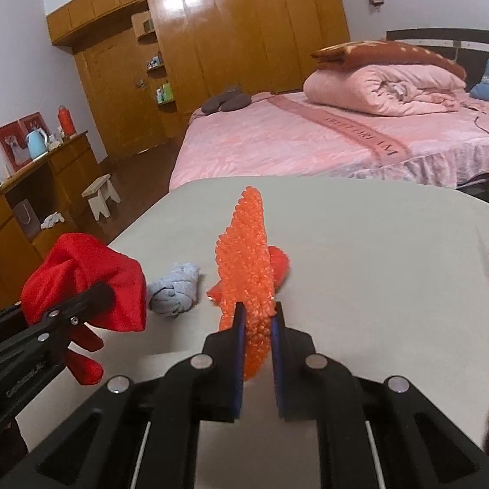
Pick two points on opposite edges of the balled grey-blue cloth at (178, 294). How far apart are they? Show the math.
Real span ~ 4.5 cm
Opposite edges: (165, 274), (189, 310)
Apparent span = sqrt((189 - 165)**2 + (310 - 274)**2) = 43 px
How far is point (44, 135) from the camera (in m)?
1.499
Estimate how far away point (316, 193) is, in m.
0.403
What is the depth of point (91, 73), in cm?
261.2
